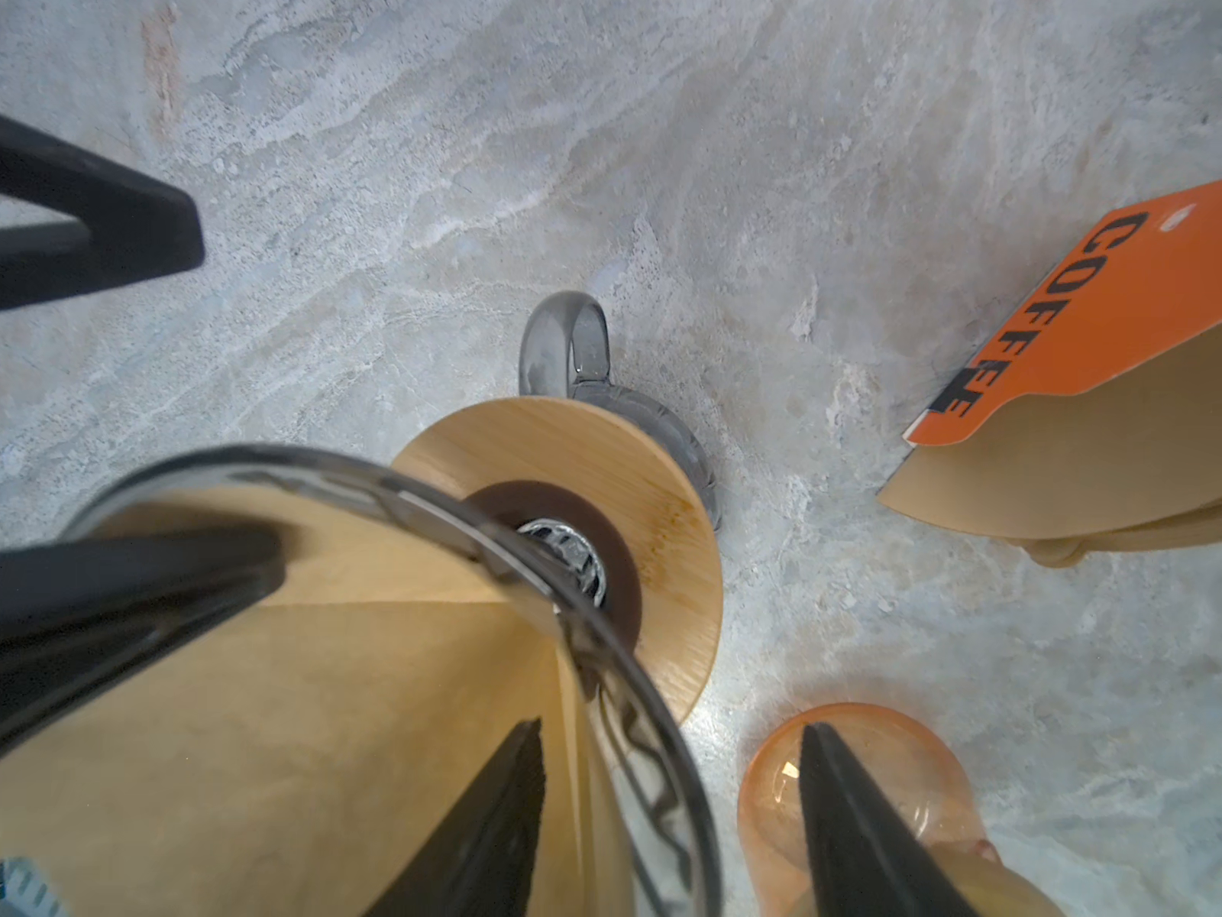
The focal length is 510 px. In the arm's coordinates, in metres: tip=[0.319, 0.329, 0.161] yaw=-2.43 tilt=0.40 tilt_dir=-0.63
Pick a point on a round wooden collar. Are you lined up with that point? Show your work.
Round wooden collar: at (566, 444)
Where the gripper would land: (681, 654)
Gap right in the image ≈ -0.029 m
Gap up in the image ≈ 0.050 m
Image right, in the arm's axes = (cos(yaw), sin(yaw)) = (cos(-2.43), sin(-2.43)) = (-0.757, -0.653)
Image up, in the arm's axes = (-sin(yaw), cos(yaw)) = (0.653, -0.757)
Move = gap right × image right + gap up × image up = -0.029 × (-0.757, -0.653) + 0.050 × (0.653, -0.757) = (0.055, -0.019) m
Target = tip + move = (0.319, 0.329) + (0.055, -0.019) = (0.374, 0.310) m
Distance to move = √(0.055² + (-0.019)²) = 0.058 m
Lined up (within 0.02 m)? 0.058 ≥ 0.02, so no
